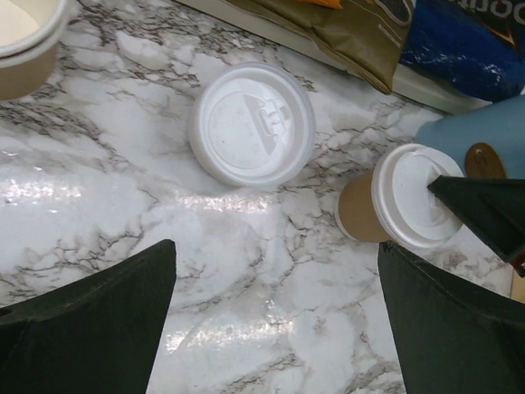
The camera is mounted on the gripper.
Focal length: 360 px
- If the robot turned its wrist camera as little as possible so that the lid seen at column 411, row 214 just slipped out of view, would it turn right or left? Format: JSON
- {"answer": "left"}
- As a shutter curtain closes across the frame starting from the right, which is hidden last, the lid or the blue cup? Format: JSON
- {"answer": "the lid"}
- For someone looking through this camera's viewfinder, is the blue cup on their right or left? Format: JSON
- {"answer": "right"}
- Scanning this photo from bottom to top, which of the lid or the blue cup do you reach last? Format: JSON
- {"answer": "the blue cup"}
